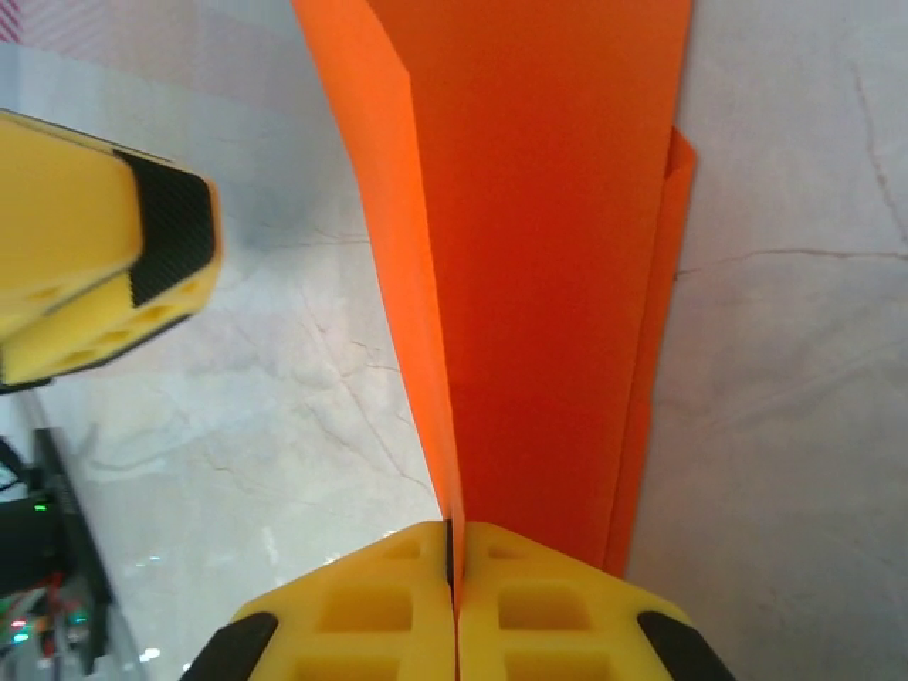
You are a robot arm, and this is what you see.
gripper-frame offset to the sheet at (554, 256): Right 1.4cm, then up 4.7cm, then forward 1.3cm
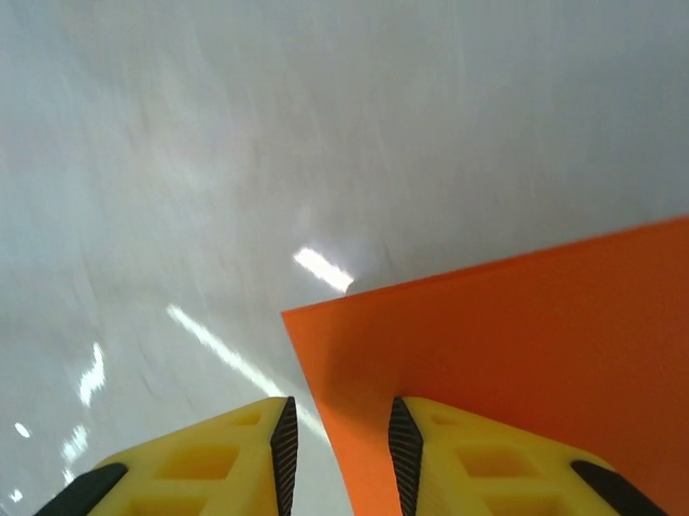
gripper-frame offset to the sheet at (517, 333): Right 3.1cm, then up 2.7cm, then back 0.5cm
